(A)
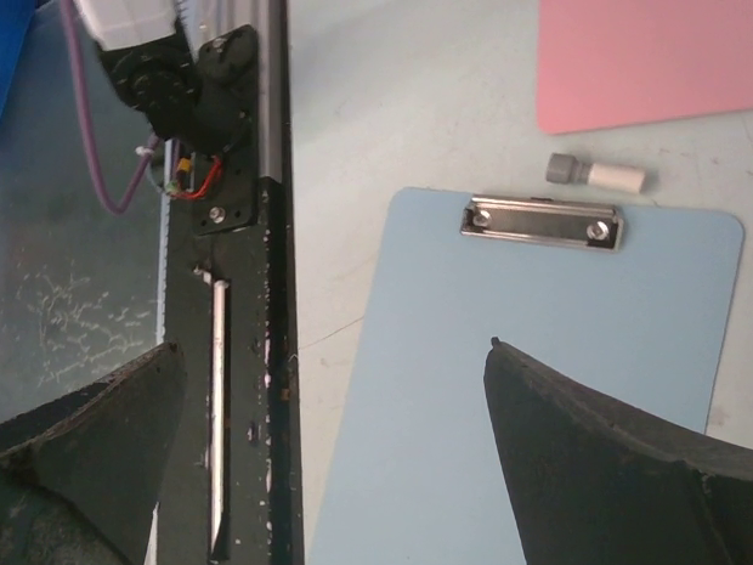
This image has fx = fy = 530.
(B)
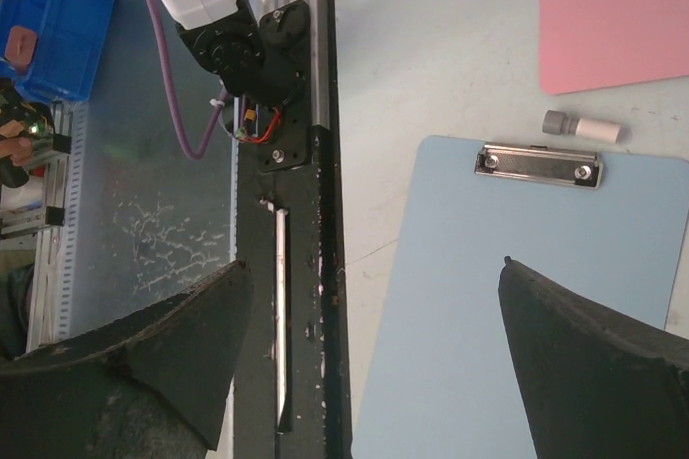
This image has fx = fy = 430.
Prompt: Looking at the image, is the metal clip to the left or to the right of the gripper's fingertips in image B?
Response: Right.

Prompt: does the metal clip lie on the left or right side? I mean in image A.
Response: Right.

